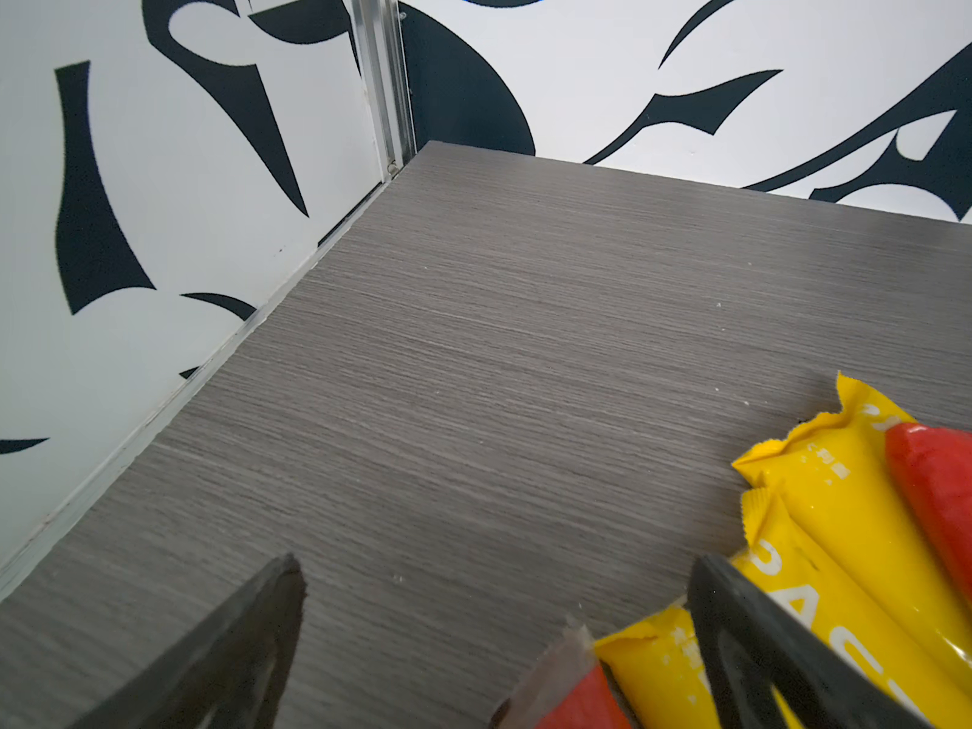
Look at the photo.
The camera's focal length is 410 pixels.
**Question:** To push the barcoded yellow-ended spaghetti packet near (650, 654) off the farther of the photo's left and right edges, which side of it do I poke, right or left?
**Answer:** Right.

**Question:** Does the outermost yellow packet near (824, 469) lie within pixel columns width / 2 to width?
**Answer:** Yes.

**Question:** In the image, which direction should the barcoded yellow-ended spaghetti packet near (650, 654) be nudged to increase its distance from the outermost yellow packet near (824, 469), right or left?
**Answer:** Left.

